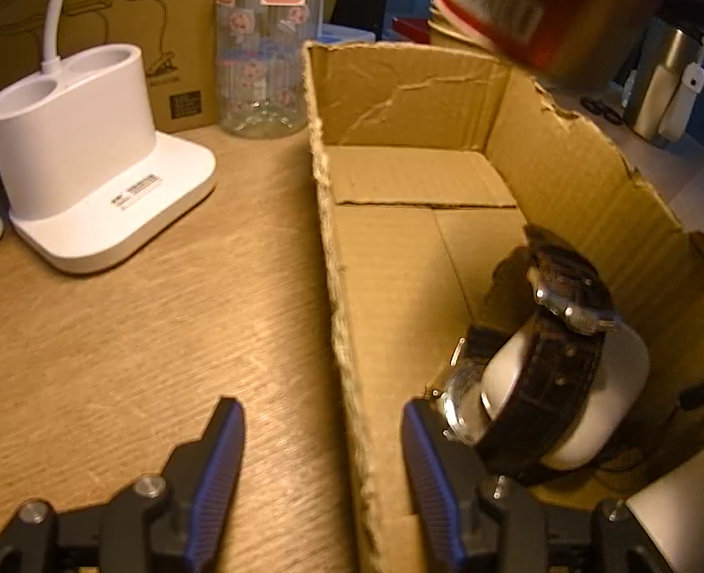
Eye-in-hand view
depth reading for the spot at (422, 124) - 0.224 meters
line length the spot at (277, 14) to the spot at (30, 256) - 0.178 meters
depth of the spot at (442, 80) - 0.206 meters
distance to the spot at (217, 79) minus distance to the spot at (277, 14) - 0.041 meters
